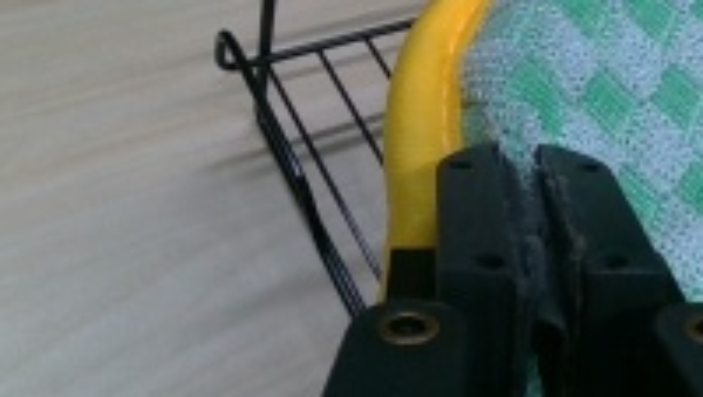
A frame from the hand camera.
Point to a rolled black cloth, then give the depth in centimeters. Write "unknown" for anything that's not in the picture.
unknown
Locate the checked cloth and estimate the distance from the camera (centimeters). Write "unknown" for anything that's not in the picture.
(694, 142), 13.3 centimeters
